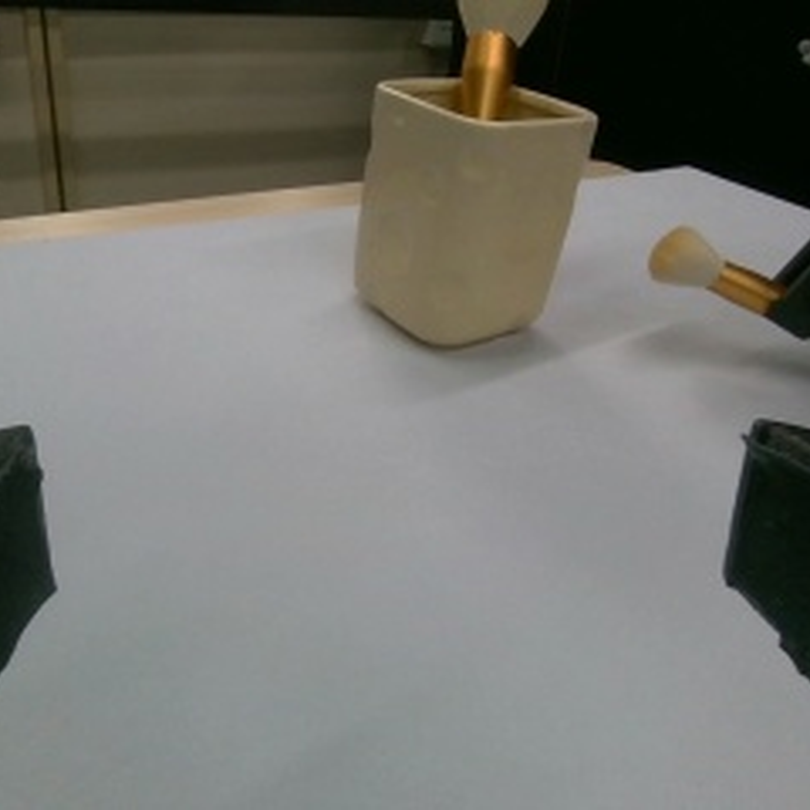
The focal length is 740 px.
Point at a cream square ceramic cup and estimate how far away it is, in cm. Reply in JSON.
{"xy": [470, 180], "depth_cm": 30.4}
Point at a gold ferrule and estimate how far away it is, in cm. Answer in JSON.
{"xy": [491, 59], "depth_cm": 34.1}
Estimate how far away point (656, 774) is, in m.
0.186
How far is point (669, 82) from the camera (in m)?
1.075
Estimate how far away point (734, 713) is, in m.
0.203
